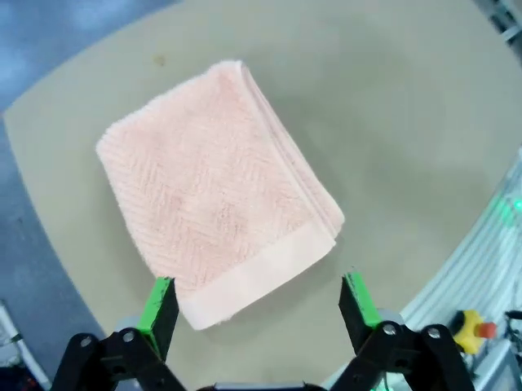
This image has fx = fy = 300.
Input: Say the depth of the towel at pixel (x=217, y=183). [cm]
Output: 31.0 centimetres
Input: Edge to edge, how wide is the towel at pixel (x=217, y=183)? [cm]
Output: 20.8 centimetres
